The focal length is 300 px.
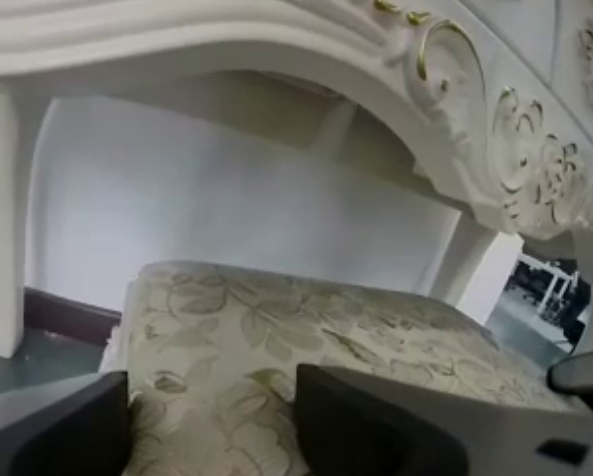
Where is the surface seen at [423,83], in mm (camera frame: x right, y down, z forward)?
(53, -60, 112)

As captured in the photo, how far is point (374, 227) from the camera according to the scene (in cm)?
67.5

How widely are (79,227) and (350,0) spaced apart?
23.45 inches

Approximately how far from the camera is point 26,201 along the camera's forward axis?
0.34 metres

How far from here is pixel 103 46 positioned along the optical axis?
0.06 meters

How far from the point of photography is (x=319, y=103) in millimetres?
466

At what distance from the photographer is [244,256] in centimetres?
61.1

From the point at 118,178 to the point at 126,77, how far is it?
477 millimetres

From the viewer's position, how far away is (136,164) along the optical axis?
1.562 ft

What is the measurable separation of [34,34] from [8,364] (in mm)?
671

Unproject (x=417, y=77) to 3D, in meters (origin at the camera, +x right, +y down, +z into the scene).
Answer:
(0.050, -0.061, 0.110)

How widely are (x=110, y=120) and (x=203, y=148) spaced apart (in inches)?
6.97

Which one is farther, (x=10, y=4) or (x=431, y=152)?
(x=431, y=152)

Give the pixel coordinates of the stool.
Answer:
(356, 327)

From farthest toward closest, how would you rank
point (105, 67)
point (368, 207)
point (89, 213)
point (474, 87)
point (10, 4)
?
point (368, 207)
point (89, 213)
point (474, 87)
point (105, 67)
point (10, 4)

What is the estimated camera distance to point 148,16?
2.48 inches

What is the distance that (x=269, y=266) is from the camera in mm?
637

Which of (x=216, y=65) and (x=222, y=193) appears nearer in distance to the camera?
(x=216, y=65)
